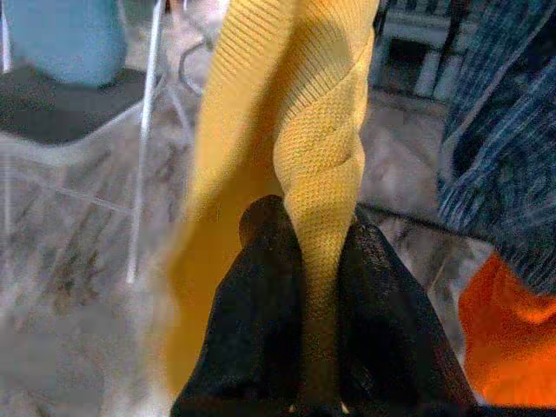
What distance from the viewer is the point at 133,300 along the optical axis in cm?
81.1

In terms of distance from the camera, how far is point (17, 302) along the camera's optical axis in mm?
801

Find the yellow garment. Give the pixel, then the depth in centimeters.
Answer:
[287,114], 7.7 centimeters

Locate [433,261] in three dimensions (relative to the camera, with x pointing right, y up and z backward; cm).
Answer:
(40.1, -14.6, -89.1)

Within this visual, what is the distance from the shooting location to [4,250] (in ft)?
2.892

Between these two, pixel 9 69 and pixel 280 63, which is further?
pixel 9 69

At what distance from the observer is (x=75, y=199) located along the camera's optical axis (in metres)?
0.999

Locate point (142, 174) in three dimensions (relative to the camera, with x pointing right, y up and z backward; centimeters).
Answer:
(-30.2, 6.8, -78.0)

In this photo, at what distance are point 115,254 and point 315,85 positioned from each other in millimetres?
924

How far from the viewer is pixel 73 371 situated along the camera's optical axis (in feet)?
2.333

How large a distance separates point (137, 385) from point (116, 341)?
11.1cm

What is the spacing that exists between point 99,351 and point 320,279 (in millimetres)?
826

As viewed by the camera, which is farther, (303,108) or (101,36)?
(101,36)

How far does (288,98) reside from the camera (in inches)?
3.05

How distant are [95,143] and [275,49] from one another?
2.264ft

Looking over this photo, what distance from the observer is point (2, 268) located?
85.1 centimetres

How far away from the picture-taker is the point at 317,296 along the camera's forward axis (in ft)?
0.219

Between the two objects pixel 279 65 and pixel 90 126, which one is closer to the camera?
pixel 279 65
